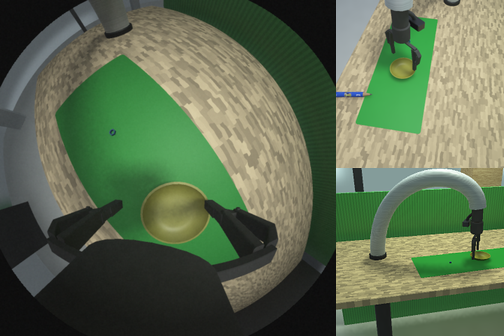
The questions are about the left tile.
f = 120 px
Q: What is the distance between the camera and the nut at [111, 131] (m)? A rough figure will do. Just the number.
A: 0.16
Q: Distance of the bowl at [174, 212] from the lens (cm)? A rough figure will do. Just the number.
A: 17
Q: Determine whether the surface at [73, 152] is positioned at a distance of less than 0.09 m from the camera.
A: no
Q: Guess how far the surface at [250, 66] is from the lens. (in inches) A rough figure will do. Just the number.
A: 6
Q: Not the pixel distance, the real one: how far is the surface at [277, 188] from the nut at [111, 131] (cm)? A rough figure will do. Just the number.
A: 35
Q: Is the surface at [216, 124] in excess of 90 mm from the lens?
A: yes
